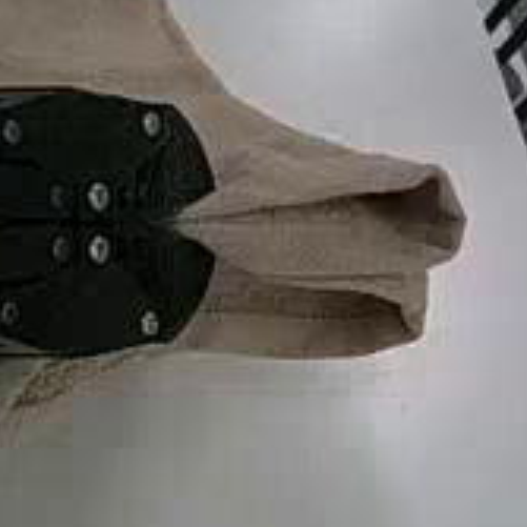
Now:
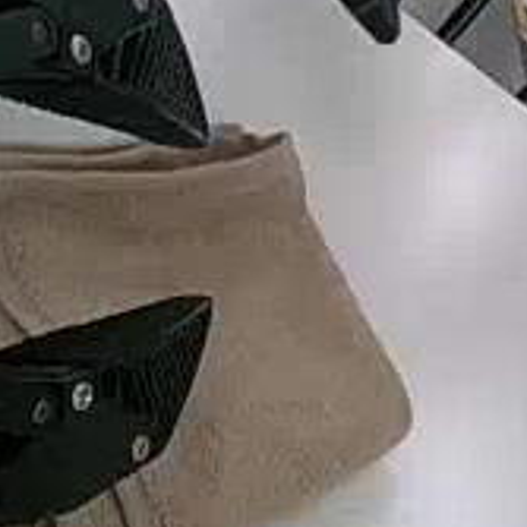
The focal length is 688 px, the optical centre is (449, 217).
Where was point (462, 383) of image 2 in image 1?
[306, 50]
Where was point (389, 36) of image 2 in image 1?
out of view
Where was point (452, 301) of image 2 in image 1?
out of view
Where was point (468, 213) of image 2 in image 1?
out of view
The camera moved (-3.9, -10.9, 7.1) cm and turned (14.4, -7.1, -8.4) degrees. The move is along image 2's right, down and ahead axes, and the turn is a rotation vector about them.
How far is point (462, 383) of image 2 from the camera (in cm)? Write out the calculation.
In image 1: (306, 50)
Lens distortion: small
Corrected for the turn = (306, 50) rotated by (-14.4, 7.1, 8.4) degrees = (408, 215)
Parallax in y = 215 - 383 = -168 px
Pixels from centre = 215 - 217 = -2 px
Depth = (focal length * move down - pixels from centre * move ahead) / parallax = (688 * (-10.9) - (-2) * 7.1) / (-168) = (-7499.2 - (-14.2)) / (-168) = -7485 / (-168) = 44.6 cm
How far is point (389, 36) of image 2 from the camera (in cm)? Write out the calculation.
In image 1: out of view, so can't triangulate
Estimated depth ≈ 38.2 cm
